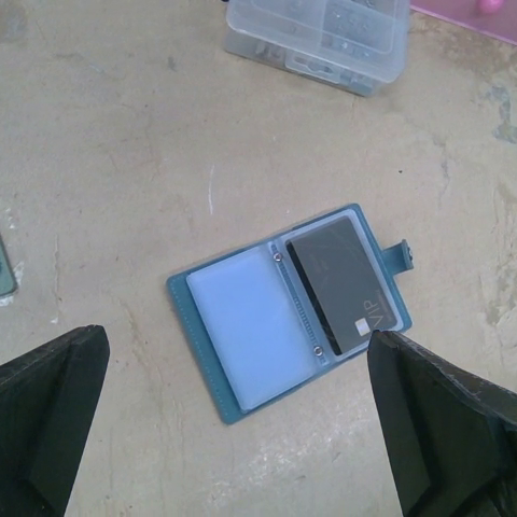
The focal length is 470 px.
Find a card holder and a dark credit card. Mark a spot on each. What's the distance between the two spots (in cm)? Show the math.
Card holder: pixel (259, 341), depth ≈ 31.2 cm
Dark credit card: pixel (329, 253), depth ≈ 33.2 cm
Offset across the image ≈ 7.8 cm
Depth offset = 33.2 - 31.2 = 2.0 cm
Straight-line distance = √(offset across the image² + depth offset²) = √(7.8² + 2.0²) = 8.1 cm
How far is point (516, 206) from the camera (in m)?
0.409
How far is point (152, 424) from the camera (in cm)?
29.5
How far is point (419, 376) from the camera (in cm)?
10.5
